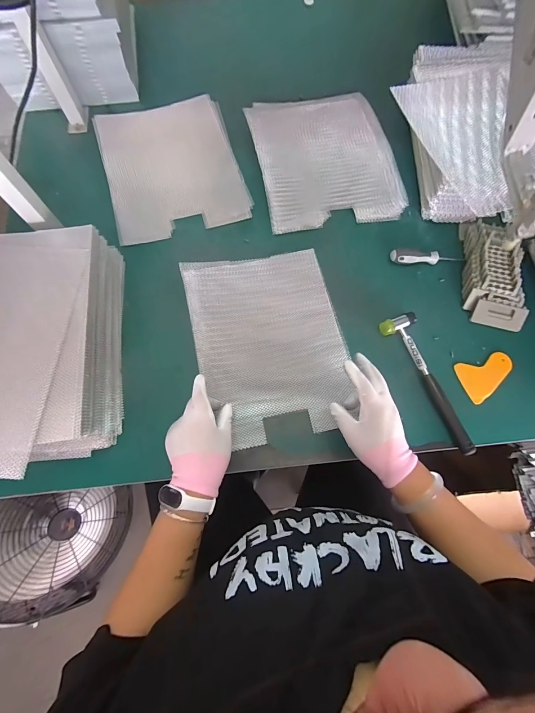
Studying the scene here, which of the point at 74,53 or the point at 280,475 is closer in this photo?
the point at 74,53

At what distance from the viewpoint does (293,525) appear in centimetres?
34.6

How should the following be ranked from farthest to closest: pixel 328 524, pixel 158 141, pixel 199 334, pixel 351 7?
pixel 351 7 → pixel 158 141 → pixel 199 334 → pixel 328 524

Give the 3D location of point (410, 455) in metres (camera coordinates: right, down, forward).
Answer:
(0.194, 0.135, 0.430)

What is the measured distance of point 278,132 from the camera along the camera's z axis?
64.2 cm

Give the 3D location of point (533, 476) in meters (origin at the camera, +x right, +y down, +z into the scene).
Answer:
(0.532, 0.240, 0.630)

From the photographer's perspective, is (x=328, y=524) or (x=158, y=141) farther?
(x=158, y=141)

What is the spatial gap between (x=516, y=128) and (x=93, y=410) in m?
0.53

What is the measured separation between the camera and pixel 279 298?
1.847 ft

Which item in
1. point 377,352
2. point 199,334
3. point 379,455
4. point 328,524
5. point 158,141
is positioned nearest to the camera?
point 328,524

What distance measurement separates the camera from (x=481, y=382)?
0.53 metres

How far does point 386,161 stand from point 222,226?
36.0 cm

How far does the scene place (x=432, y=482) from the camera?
16.59 inches

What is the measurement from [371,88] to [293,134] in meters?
0.46

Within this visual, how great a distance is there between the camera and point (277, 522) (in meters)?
0.35

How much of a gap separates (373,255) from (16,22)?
2.380 feet

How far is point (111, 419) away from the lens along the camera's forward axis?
1.583 feet

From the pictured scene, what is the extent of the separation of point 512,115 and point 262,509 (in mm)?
722

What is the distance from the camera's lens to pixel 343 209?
61.9cm

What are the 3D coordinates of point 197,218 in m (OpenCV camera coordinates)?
(-0.137, -0.270, 0.619)

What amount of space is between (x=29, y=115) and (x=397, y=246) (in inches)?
33.18

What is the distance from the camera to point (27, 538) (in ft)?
2.61

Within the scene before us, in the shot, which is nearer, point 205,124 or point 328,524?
point 328,524
